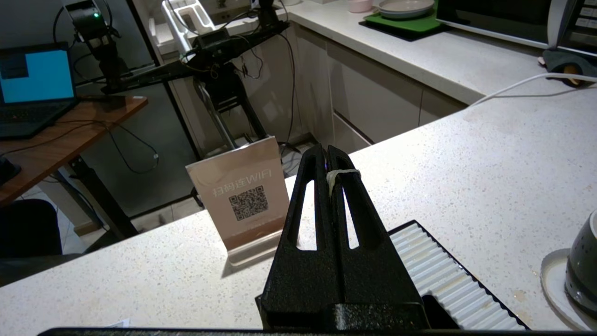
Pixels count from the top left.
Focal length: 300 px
Operator: What's the distance from my viewpoint to the QR-code sign near (245, 198)? Round it. Reply in plain English.
Robot: I'd say 38 centimeters.
Operator: What's the range from the camera to point (455, 255)? Round it. Reply in plain English.
Robot: 38 centimeters or so.
Operator: Depth comparison between point (299, 108) and point (43, 84): which is farther? Reply in plain English.
Robot: Point (299, 108) is further.
Operator: Need depth of point (86, 169) from the camera. Round it. Reply in plain English.
Robot: I'd say 105 centimeters.
Operator: Distance from camera: which is greater, point (529, 207) or point (368, 121)? Reply in plain English.
Robot: point (368, 121)
Operator: please estimate depth for point (546, 96)
Round it. Reply in plain English.
Robot: Estimated at 60 centimeters.
